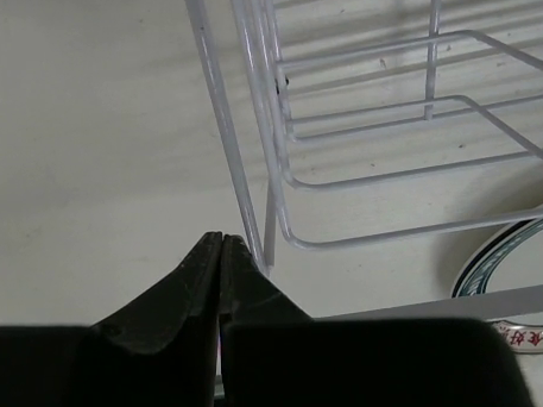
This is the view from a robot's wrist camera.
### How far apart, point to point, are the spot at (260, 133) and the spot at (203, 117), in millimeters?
30 millimeters

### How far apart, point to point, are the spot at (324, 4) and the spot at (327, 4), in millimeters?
1 millimeter

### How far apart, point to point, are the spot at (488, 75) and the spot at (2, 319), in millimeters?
361 millimeters

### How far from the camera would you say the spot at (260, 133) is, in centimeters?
22.7 centimeters

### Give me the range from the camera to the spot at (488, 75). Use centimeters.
22.8 centimeters

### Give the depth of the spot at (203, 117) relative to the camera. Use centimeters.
23.1 centimeters

